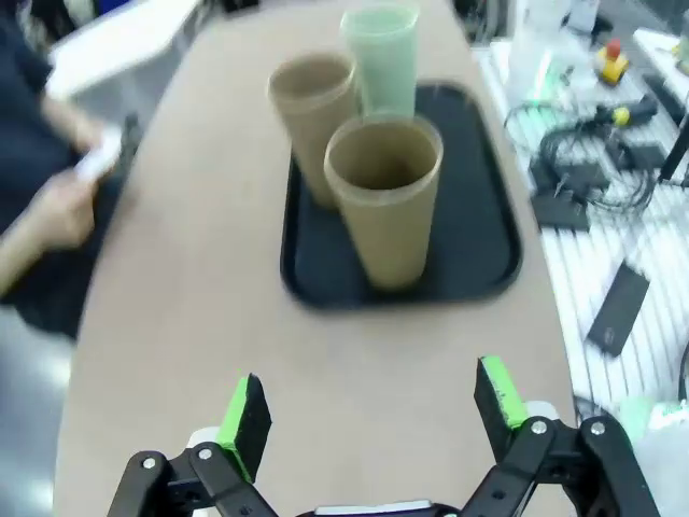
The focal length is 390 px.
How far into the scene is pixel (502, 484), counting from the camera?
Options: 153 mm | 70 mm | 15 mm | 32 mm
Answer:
70 mm
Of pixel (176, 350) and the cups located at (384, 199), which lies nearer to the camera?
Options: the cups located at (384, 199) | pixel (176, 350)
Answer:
the cups located at (384, 199)
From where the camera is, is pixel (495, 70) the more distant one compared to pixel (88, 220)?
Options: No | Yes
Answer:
Yes
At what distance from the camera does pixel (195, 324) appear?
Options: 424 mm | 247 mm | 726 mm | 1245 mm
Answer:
424 mm
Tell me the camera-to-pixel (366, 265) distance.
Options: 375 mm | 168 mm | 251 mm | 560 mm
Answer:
375 mm
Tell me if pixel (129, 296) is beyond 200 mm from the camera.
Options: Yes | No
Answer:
Yes
